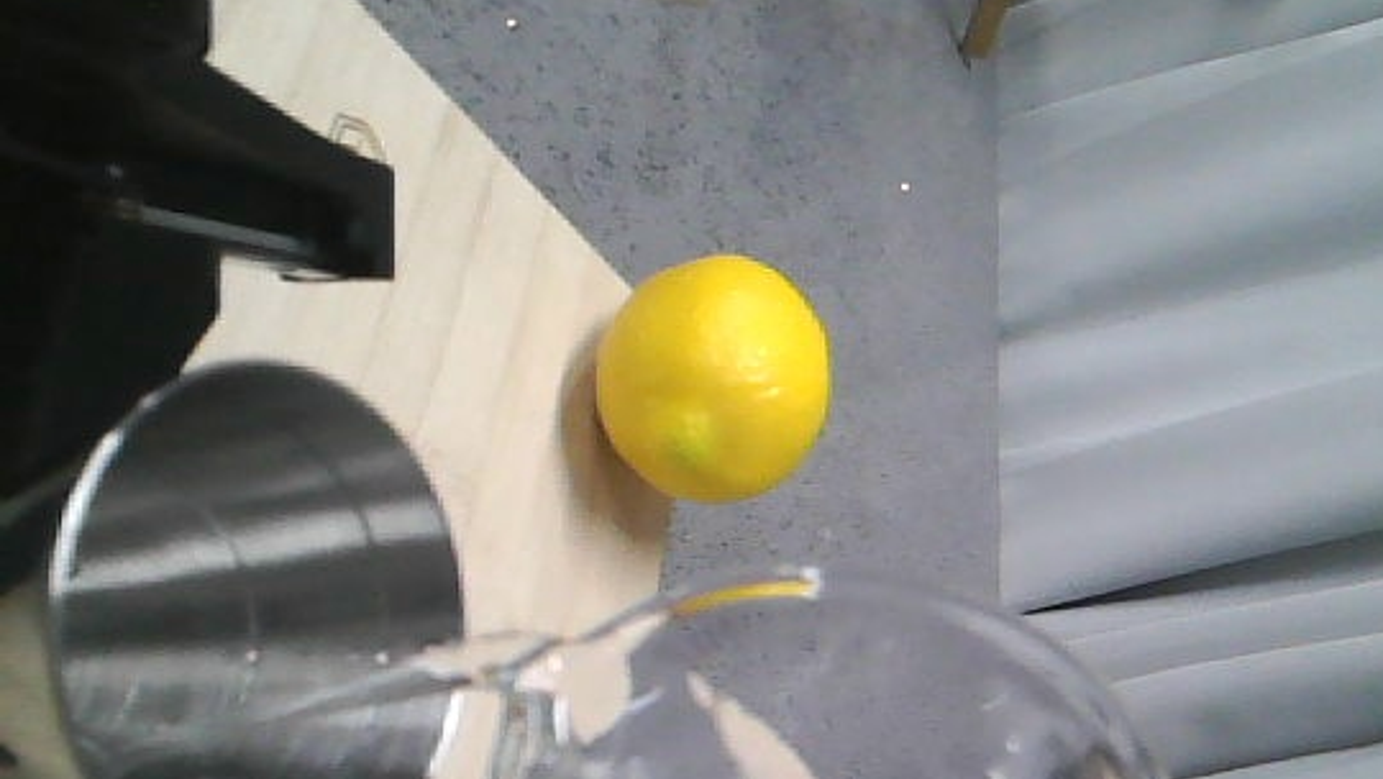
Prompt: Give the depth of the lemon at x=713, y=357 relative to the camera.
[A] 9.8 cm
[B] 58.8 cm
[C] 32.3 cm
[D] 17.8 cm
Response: C

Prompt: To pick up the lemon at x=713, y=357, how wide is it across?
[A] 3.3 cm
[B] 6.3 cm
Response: B

